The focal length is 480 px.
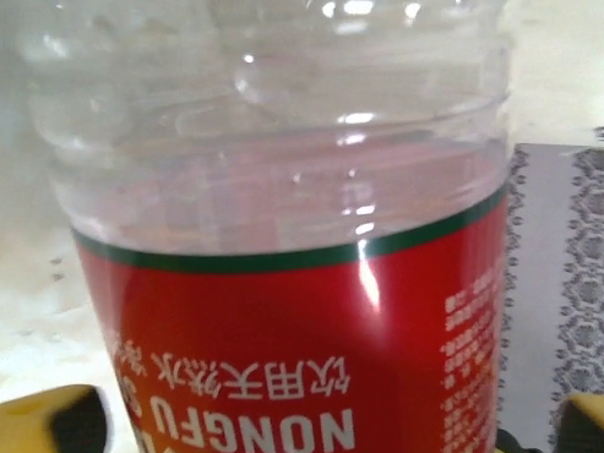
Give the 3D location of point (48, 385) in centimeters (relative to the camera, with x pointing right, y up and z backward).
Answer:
(-13.0, -8.2, -25.1)

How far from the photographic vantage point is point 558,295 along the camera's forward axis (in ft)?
2.11

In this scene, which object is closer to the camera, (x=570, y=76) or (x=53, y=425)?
(x=53, y=425)

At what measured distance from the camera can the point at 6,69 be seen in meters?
0.23

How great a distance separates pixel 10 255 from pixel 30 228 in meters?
0.01

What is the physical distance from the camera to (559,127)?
26.0cm

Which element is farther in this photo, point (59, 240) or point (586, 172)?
point (586, 172)

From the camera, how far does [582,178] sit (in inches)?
25.15

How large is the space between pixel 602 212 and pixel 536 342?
199 millimetres

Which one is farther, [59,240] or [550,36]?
[59,240]

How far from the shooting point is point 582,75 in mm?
218

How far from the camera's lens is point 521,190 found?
2.244ft

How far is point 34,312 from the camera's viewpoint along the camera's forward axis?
0.798 feet

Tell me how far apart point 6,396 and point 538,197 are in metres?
0.66

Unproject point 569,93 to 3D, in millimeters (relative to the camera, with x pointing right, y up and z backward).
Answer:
(131, 65, -230)

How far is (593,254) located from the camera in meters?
0.62

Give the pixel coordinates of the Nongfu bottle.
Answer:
[299,344]

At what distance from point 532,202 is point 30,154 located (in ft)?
2.08
